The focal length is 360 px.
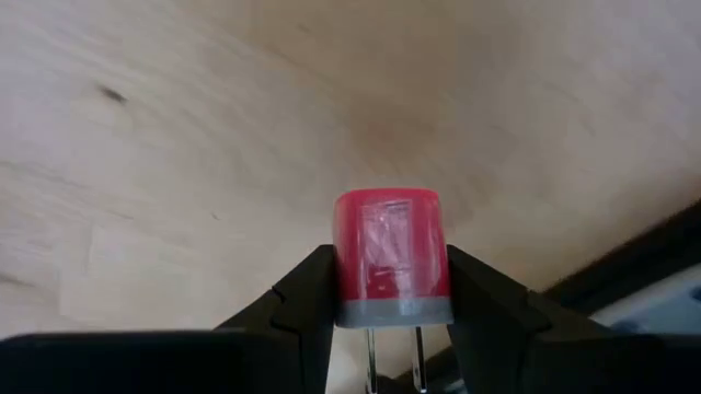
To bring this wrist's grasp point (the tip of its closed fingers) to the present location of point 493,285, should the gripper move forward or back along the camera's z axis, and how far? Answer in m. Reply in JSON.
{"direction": "back", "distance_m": 0.033}

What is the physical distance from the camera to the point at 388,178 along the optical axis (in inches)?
5.00

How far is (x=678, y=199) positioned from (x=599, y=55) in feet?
0.262

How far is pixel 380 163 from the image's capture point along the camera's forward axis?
4.81 inches

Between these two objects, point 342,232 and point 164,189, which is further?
point 164,189

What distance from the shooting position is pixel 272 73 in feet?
0.325

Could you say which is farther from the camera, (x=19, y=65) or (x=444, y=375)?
(x=444, y=375)

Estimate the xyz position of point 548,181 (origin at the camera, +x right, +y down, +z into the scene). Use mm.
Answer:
(71, -6, 128)

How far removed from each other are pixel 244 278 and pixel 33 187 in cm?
8.8

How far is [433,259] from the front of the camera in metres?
0.091

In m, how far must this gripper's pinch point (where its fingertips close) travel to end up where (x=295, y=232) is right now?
0.051

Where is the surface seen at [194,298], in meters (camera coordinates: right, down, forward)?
(-0.081, 0.051, 0.182)

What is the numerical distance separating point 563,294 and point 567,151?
0.286 ft

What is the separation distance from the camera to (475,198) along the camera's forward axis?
13.4cm

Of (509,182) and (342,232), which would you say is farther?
(509,182)

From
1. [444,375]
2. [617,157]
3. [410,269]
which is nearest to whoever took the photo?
[410,269]

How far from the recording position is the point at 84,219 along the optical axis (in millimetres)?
139

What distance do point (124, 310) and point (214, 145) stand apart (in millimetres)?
133

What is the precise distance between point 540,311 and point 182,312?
0.184 m

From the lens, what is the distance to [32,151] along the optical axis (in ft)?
0.382

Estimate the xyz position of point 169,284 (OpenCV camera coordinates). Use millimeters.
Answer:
(-89, 42, 172)

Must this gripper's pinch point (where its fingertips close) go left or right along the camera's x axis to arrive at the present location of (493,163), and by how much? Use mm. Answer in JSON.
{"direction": "right", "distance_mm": 38}

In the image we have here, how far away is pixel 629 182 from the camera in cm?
12.9

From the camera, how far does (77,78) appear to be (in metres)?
0.099

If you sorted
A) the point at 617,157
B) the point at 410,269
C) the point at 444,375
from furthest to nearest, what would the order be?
the point at 444,375 > the point at 617,157 > the point at 410,269

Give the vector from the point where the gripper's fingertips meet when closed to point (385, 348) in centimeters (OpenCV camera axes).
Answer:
(1.0, 7.5, 11.1)

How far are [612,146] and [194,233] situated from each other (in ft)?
0.520
